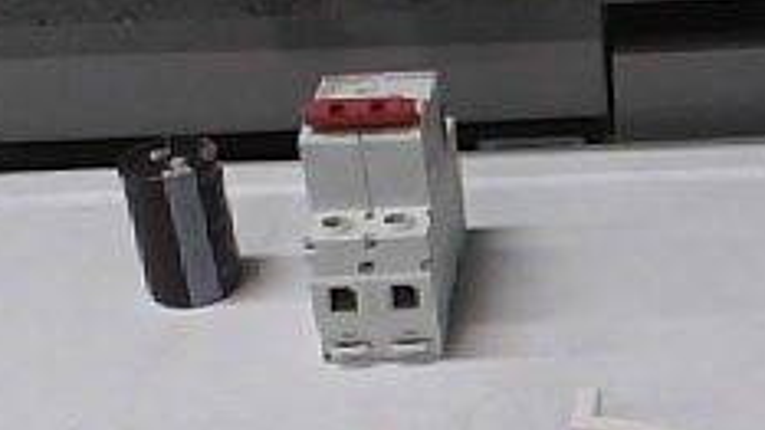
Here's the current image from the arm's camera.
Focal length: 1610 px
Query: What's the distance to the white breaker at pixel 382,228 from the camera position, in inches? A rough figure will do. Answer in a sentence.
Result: The z-distance from the camera to the white breaker at pixel 382,228 is 18 in.
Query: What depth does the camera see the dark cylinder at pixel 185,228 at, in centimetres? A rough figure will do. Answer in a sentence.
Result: Along the camera's viewing axis, the dark cylinder at pixel 185,228 is 49 cm out.
